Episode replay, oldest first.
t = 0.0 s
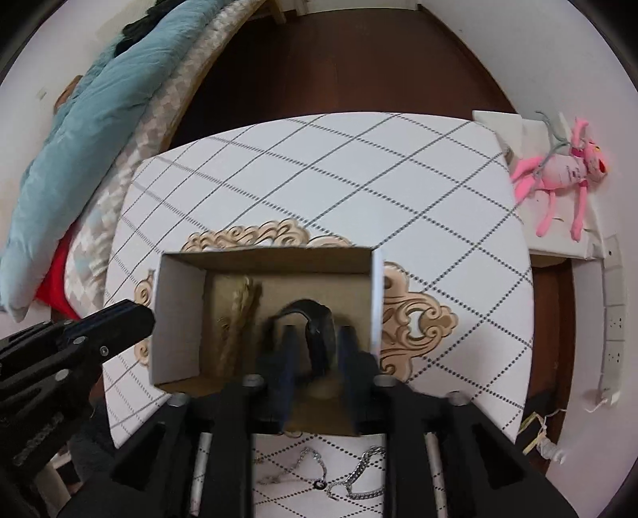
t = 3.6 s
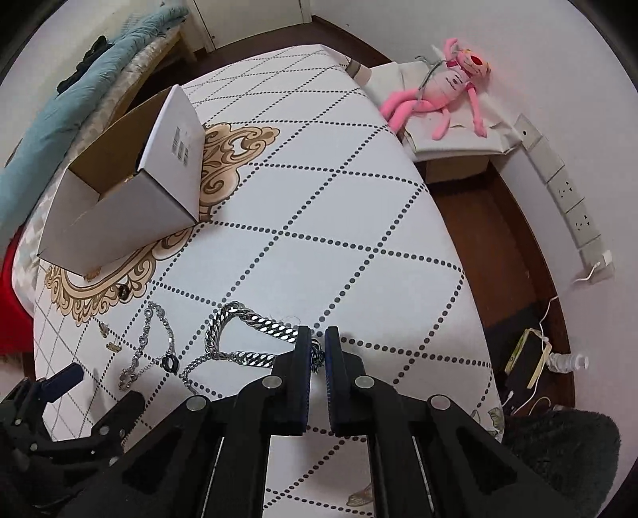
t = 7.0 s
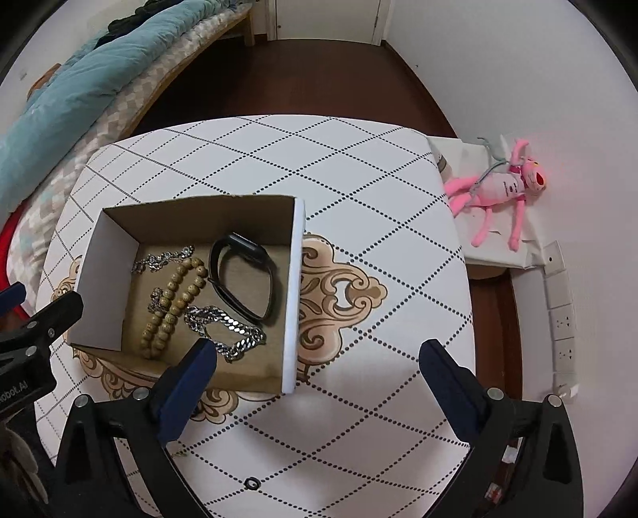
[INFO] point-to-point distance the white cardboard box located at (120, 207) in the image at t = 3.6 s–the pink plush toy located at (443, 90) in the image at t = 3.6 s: 728 mm.
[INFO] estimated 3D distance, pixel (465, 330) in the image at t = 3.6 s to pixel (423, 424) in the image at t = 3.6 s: 96 mm.
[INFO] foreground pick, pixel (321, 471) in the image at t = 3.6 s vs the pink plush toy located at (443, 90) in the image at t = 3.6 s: Pixel (321, 471) in the image at t = 3.6 s.
